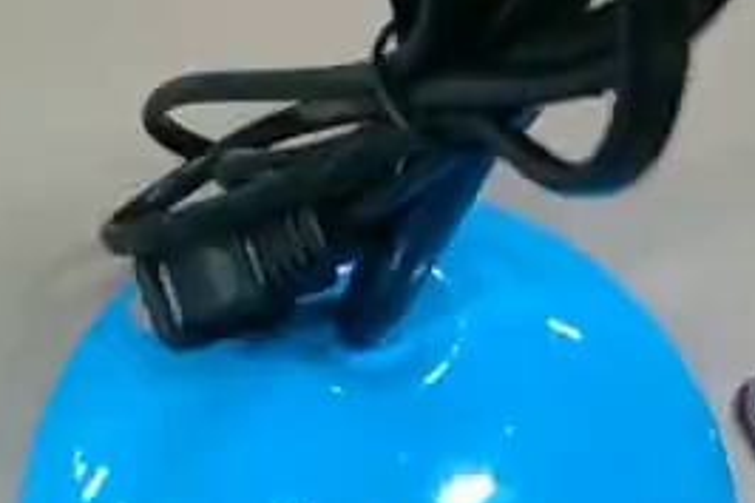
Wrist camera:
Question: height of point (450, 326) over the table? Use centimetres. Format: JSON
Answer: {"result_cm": 1.7}

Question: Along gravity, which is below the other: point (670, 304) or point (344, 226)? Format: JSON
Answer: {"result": "point (670, 304)"}

